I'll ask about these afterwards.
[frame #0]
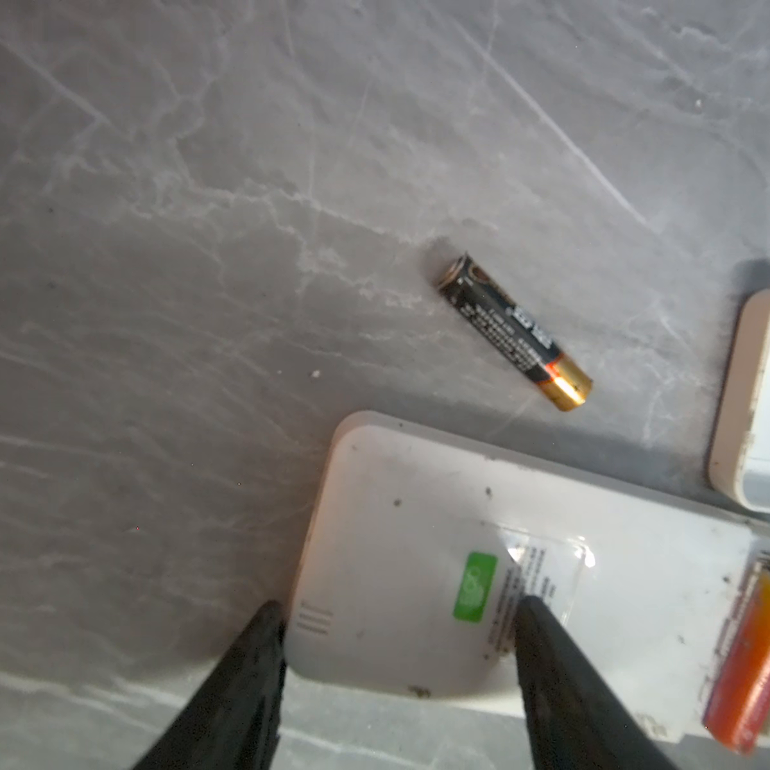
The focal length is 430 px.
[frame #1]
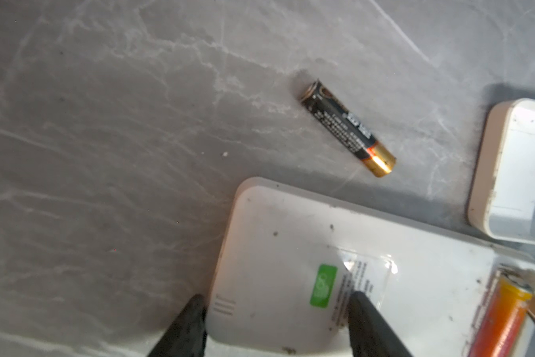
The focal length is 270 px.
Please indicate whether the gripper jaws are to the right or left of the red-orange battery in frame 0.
Left.

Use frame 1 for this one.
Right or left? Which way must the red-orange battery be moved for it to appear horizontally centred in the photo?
Left.

